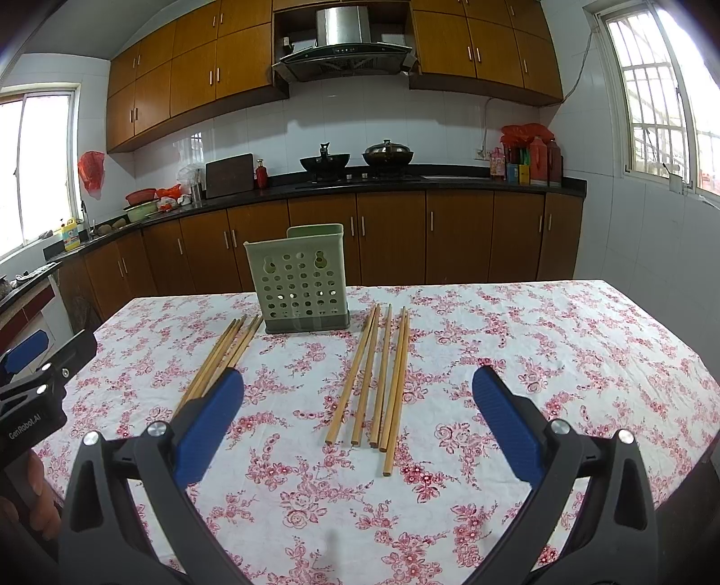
With y pointing up, when moving the mouse from the stick located at <333, 429> to the chopstick located at <376, 317>, is the vertical offset positive or negative?
1: negative
2: positive
Answer:
2
Sorting items by how far they are from the camera, farthest first, does the stick located at <333, 429> come after the chopstick located at <376, 317>?
1: yes
2: no
Answer:
1
With view-space z negative in front of the camera, would the chopstick located at <376, 317> or the stick located at <333, 429> have a z of smaller magnitude? Choose the chopstick located at <376, 317> or the stick located at <333, 429>.
1: the chopstick
2: the stick
Answer:
2
